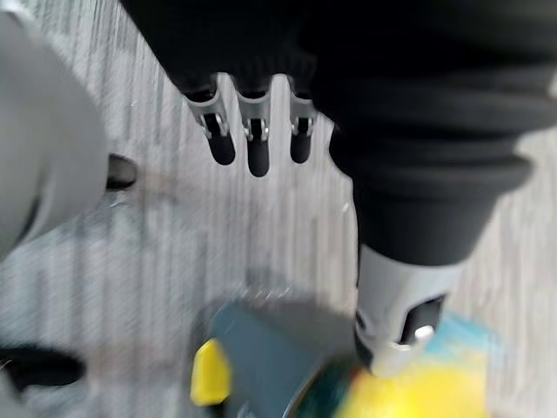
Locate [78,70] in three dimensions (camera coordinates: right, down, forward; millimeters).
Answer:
(-385, -273, 488)

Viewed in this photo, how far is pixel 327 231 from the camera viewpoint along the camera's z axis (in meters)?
0.749

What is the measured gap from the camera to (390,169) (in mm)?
66

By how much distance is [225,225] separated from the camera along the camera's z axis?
0.607m

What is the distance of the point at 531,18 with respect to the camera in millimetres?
49

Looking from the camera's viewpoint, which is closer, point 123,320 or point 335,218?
point 123,320

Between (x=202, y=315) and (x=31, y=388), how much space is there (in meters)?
0.295

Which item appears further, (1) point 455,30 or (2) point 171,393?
(2) point 171,393

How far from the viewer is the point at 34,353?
0.441 m

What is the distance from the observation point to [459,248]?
0.083 metres

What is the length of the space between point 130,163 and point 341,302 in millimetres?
629

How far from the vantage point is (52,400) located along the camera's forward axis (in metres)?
0.453

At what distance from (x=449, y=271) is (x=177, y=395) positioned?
0.632m

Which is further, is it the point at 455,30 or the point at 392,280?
the point at 392,280

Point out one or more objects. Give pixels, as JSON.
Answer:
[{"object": "can", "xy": [270, 347]}]

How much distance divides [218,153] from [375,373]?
0.641ft

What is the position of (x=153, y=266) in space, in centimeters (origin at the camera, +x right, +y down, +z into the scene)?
(-26.9, 9.8, 53.6)

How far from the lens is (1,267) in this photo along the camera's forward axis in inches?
16.93
